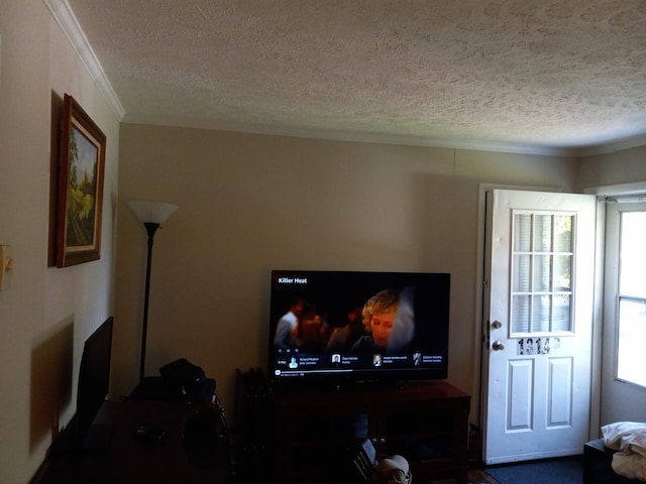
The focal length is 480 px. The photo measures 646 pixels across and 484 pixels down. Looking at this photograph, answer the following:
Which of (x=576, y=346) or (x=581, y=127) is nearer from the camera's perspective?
(x=581, y=127)

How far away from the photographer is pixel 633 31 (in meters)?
1.73

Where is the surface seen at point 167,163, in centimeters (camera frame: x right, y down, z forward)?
(-105, -53, 325)

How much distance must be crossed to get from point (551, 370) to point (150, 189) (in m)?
3.22

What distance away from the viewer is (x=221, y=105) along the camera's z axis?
113 inches

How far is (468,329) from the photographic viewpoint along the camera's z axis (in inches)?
147

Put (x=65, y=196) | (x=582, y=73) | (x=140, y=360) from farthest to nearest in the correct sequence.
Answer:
1. (x=140, y=360)
2. (x=582, y=73)
3. (x=65, y=196)

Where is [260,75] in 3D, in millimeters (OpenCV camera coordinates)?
(-300, -808, 2332)

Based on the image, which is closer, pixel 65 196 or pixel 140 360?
pixel 65 196

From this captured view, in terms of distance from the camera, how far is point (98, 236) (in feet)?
7.81

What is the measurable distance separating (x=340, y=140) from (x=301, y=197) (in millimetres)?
513

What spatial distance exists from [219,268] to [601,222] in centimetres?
294

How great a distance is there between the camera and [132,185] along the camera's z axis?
3197 mm

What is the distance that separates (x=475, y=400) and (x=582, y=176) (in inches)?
78.8

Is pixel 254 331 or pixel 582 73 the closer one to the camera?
pixel 582 73

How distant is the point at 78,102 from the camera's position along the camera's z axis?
2.01m

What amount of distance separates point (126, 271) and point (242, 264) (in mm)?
762

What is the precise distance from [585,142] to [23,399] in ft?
12.4

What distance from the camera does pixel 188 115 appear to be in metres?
3.15

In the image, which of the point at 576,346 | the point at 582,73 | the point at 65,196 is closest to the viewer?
the point at 65,196

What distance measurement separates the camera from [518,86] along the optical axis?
2361mm

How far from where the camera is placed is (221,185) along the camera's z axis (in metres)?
3.33

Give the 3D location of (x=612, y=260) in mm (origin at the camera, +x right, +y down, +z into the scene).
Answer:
(2232, 144, 3719)
